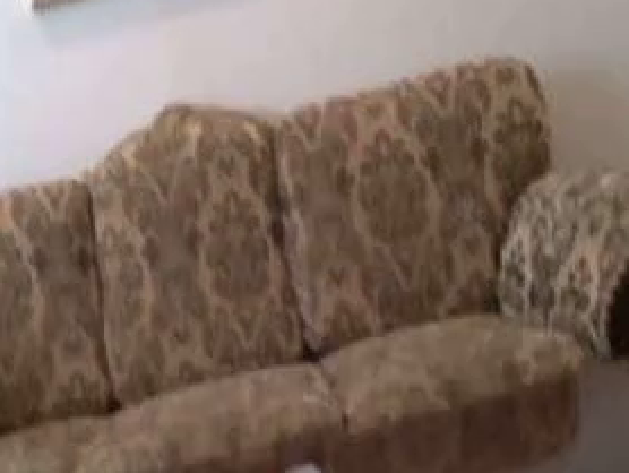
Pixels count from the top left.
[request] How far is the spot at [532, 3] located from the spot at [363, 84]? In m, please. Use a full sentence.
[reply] The distance of the spot at [532, 3] from the spot at [363, 84] is about 0.6 m.
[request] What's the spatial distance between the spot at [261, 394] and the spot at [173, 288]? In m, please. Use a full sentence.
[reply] In the real scene, the spot at [261, 394] and the spot at [173, 288] are separated by 0.5 m, point to point.
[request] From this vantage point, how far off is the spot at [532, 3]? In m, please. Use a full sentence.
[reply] The spot at [532, 3] has a depth from the camera of 2.4 m.
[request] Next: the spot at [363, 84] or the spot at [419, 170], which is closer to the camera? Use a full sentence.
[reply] Between the spot at [363, 84] and the spot at [419, 170], the one more in the foreground is the spot at [419, 170].
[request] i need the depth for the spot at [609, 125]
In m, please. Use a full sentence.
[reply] The spot at [609, 125] has a depth from the camera of 2.4 m.
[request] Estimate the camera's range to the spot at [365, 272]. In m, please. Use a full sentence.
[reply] The estimated depth of the spot at [365, 272] from the camera is 2.0 m.
